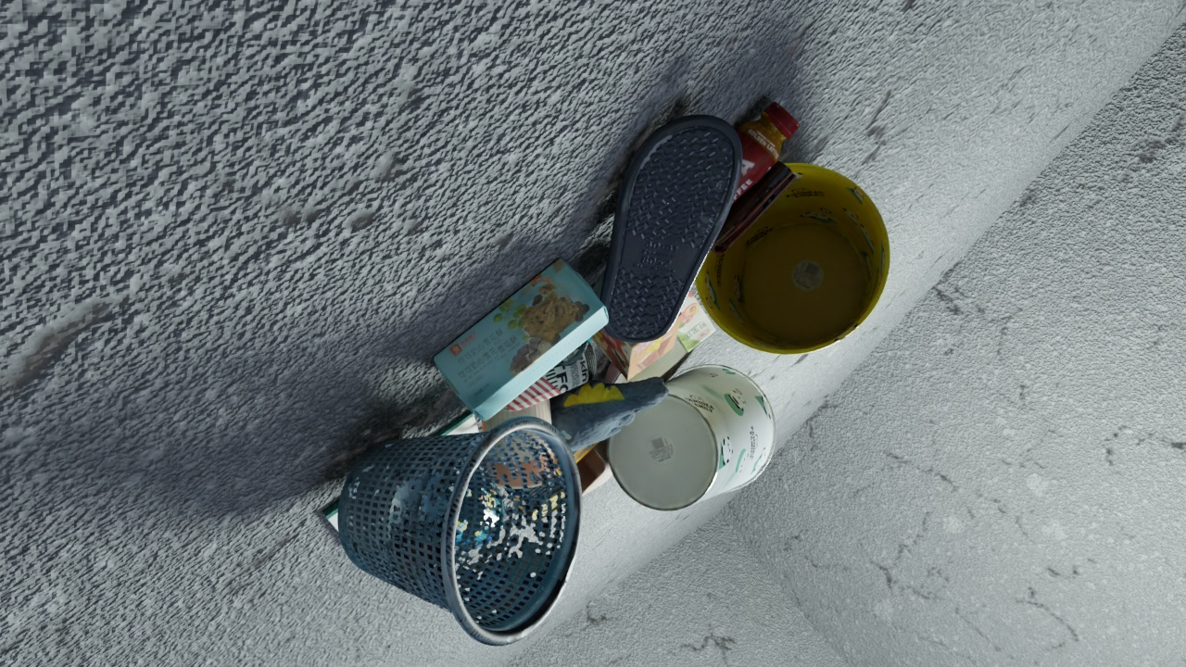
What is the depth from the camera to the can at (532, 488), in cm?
120.2
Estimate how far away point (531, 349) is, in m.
0.857
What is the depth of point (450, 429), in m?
1.060
